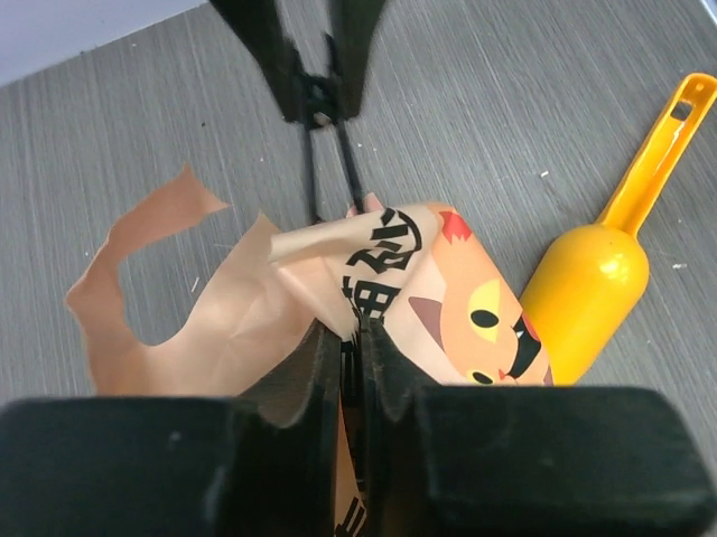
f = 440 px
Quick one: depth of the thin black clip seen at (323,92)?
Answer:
0.145 meters.
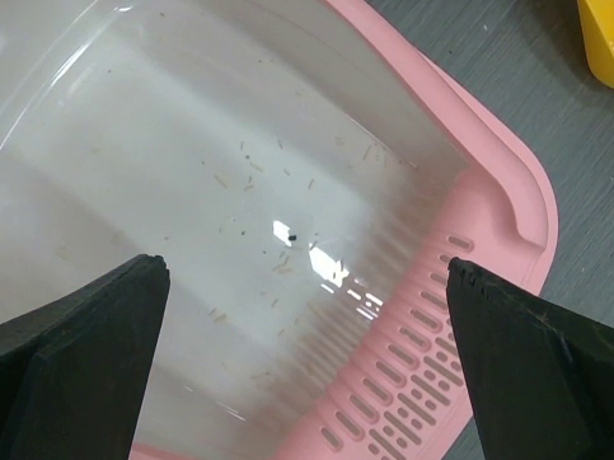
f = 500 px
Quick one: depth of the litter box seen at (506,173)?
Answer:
0.272 meters.
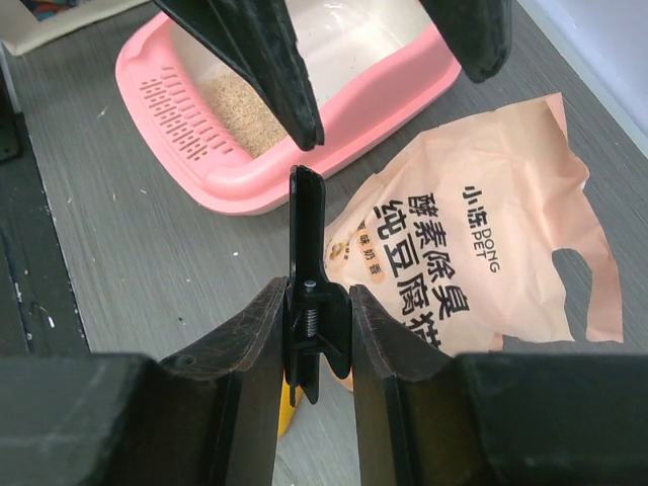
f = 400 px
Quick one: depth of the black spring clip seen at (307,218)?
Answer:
0.139 meters.
